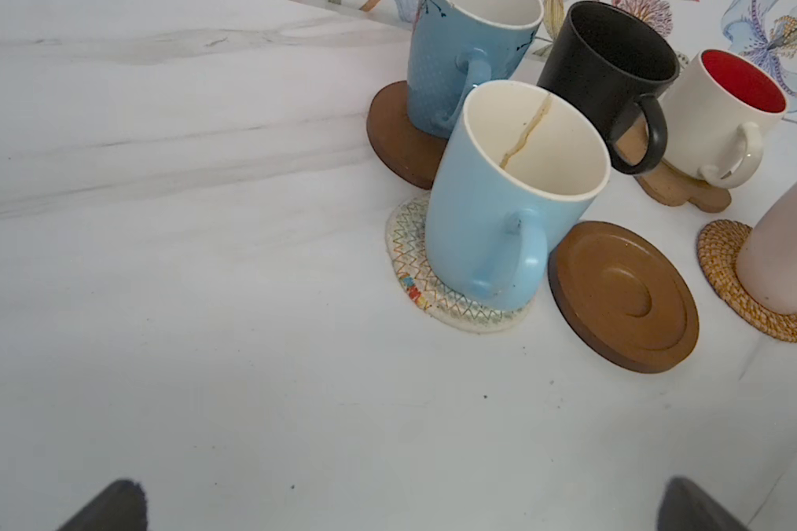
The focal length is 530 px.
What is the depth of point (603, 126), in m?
0.39
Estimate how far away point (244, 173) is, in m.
0.35
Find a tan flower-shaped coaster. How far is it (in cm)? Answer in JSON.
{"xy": [721, 239], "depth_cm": 44.3}
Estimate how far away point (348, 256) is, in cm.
33.0
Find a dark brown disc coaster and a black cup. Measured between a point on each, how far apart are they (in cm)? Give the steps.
Dark brown disc coaster: at (622, 294), depth ~ 36.8 cm
Black cup: at (617, 42), depth ~ 41.2 cm
Offset in the image plane ~ 17.8 cm
Depth offset = 41.2 - 36.8 = 4.4 cm
Straight-line distance = sqrt(offset in the image plane**2 + depth offset**2) = sqrt(17.8**2 + 4.4**2) = 18.3 cm
